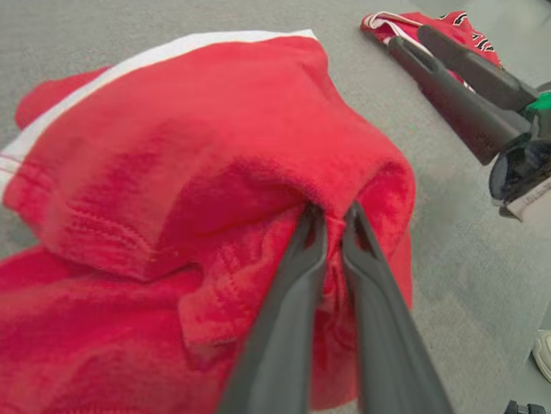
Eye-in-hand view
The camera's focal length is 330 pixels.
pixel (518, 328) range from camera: 24.7cm.
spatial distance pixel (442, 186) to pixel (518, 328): 13.7cm.
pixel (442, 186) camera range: 29.8cm.
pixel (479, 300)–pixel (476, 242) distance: 5.5cm.
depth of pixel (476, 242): 27.8cm.
